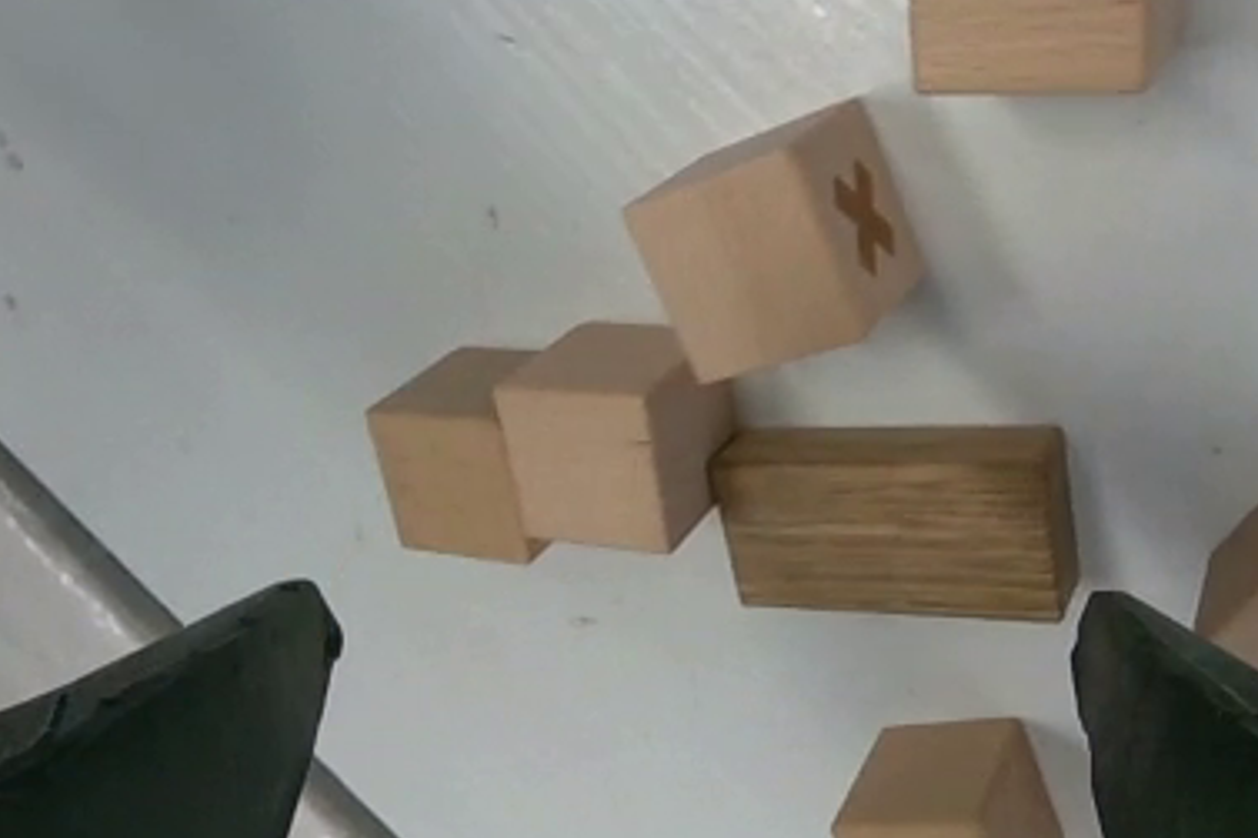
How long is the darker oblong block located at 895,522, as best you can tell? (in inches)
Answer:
approximately 2.4in
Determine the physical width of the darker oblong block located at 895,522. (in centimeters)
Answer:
approximately 3.2cm
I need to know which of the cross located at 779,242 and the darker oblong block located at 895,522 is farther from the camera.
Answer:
the darker oblong block
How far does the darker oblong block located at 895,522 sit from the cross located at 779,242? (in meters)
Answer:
approximately 0.056m
